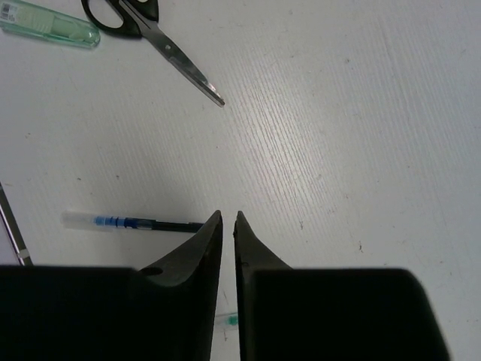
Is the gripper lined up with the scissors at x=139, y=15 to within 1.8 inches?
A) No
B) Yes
A
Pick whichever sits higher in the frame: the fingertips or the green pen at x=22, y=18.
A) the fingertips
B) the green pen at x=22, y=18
B
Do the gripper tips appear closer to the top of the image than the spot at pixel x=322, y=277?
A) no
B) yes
B
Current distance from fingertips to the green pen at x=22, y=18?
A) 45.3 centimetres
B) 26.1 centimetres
B
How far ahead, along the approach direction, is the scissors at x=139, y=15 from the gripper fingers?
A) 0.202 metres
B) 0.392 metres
A
